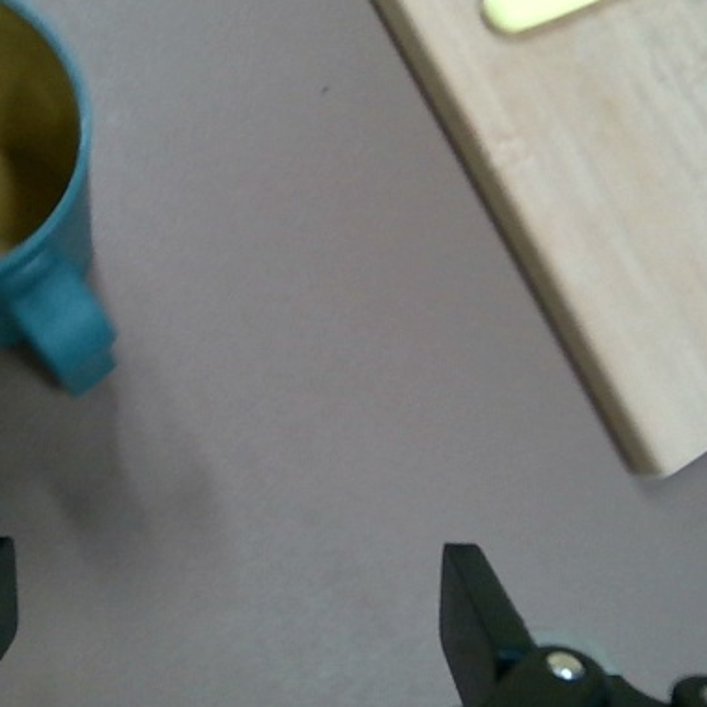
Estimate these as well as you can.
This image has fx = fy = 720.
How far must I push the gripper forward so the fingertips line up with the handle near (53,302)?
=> 1.7 cm
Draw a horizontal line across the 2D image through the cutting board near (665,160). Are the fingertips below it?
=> yes
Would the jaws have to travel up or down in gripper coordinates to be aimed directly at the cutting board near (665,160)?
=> up
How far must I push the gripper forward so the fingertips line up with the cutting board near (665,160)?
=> 15.8 cm
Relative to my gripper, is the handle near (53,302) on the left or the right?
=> left
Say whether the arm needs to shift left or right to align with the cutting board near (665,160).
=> right
